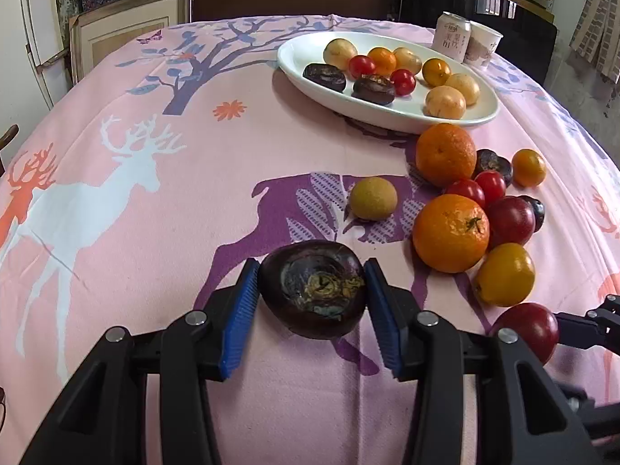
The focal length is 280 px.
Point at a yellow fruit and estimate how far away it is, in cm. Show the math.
Location: (373, 196)
Opposite edges: (349, 198), (397, 198)
Apparent size = 397 - 349 = 48 px
True size ≈ 2.9 cm
Depth = focal length × true size / apparent size = 280 × 2.9 / 48 = 16.9 cm
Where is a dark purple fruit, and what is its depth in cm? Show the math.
Location: (313, 282)
Opposite edges: (259, 289), (365, 289)
Apparent size = 365 - 259 = 106 px
True size ≈ 4.3 cm
Depth = focal length × true size / apparent size = 280 × 4.3 / 106 = 11.4 cm
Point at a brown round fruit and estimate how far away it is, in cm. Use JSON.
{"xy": [444, 102], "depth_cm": 22.9}
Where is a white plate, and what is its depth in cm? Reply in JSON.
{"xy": [404, 114], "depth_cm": 19.0}
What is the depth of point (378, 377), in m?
0.11
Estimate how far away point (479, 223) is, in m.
0.13
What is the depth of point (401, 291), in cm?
9.3
